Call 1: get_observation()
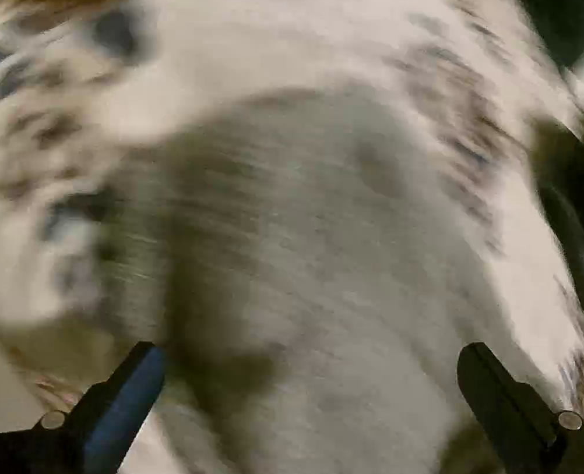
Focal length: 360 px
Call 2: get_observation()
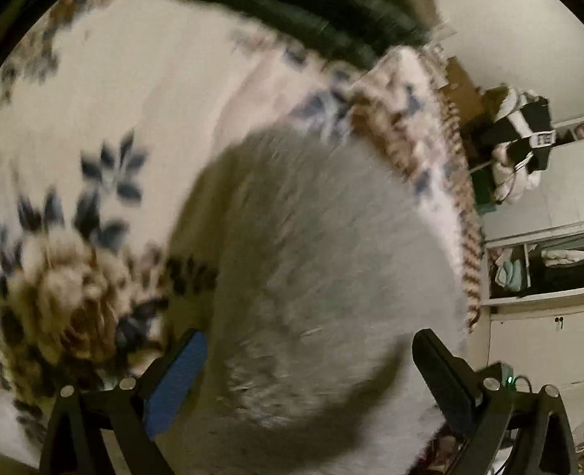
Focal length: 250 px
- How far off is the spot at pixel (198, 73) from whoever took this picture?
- 16.2 centimetres.
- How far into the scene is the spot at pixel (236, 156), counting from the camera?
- 16.6 centimetres.
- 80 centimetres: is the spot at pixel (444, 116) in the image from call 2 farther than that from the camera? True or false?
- False.
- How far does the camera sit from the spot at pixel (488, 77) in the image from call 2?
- 127.8 centimetres.
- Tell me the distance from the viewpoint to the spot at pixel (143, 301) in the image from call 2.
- 12.2 centimetres.
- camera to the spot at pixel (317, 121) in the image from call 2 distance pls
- 21.7 centimetres.
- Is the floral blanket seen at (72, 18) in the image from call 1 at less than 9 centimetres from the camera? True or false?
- False.
